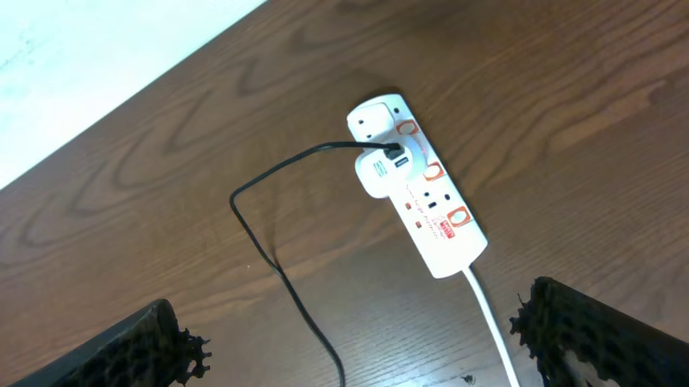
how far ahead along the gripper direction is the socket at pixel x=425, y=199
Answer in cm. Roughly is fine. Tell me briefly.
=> The socket at pixel x=425, y=199: 26 cm.
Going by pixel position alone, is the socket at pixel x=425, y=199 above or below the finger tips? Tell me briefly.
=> The socket at pixel x=425, y=199 appears above the finger tips in the frame.
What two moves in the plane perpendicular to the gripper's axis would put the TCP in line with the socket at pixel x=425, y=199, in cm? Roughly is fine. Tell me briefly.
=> It's 9 cm right and 9 cm down.
